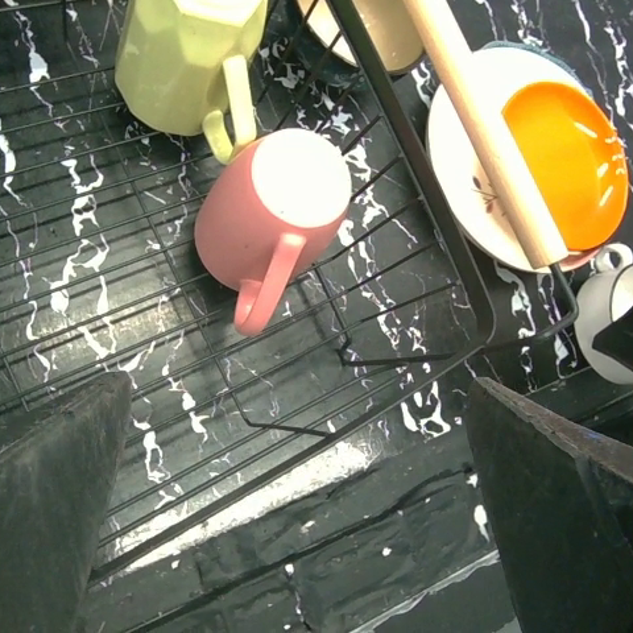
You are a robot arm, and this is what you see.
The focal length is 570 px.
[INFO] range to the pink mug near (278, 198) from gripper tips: 17 centimetres.
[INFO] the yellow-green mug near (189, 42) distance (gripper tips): 25 centimetres.
